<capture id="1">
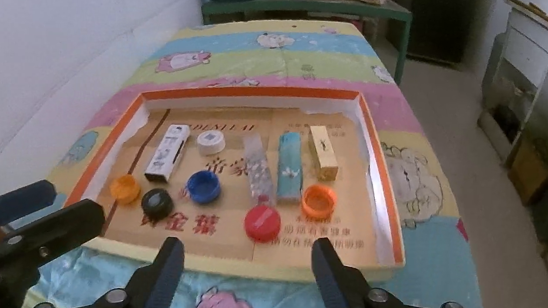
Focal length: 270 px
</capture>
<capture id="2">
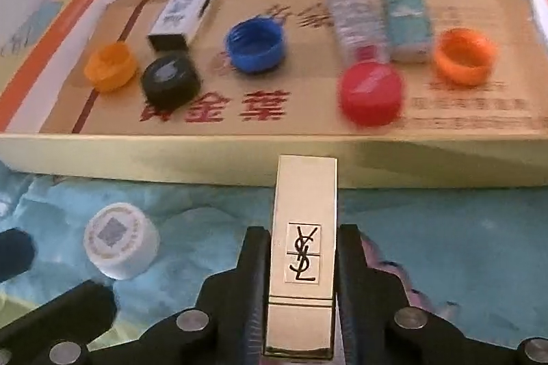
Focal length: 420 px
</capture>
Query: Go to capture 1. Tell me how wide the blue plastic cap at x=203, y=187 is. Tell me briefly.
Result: About 0.033 meters, judging by the image.
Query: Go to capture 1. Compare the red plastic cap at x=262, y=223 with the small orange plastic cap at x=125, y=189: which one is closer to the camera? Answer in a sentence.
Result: The closer one is the red plastic cap.
